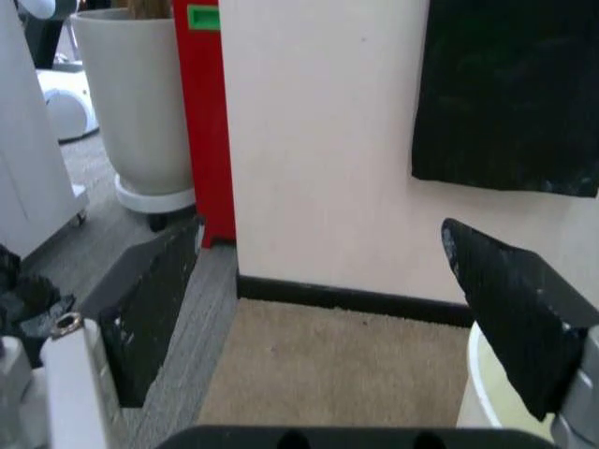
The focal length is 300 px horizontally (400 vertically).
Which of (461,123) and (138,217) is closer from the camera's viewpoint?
(461,123)

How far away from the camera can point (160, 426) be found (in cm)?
63.0

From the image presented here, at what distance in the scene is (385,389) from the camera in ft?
2.113

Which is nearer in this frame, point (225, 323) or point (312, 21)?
point (312, 21)

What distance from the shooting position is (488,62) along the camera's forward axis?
0.494 m

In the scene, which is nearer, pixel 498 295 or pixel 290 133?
pixel 498 295

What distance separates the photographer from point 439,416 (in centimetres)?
60.5

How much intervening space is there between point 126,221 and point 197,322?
0.502 meters

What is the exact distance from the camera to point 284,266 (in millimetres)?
773

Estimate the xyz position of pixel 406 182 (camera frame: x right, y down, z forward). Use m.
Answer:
(0.232, -0.070, 0.642)

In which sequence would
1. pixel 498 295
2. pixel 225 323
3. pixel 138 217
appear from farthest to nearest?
1. pixel 138 217
2. pixel 225 323
3. pixel 498 295

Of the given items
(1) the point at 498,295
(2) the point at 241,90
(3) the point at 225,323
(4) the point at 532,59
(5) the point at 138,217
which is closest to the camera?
(1) the point at 498,295

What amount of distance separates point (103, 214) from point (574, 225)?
4.501 feet

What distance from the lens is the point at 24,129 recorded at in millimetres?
802

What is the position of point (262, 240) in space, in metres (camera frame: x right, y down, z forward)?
(-0.087, 0.027, 0.751)

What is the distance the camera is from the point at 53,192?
896 mm

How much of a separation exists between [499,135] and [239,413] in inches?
24.96

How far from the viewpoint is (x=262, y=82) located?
0.606m

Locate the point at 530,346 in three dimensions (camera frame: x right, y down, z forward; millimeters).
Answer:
(64, 25, 83)

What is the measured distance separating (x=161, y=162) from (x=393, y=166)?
2.248 feet

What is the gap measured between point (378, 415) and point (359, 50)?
1.754ft

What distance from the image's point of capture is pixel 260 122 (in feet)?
2.093

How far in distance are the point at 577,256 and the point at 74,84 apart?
2.061 m
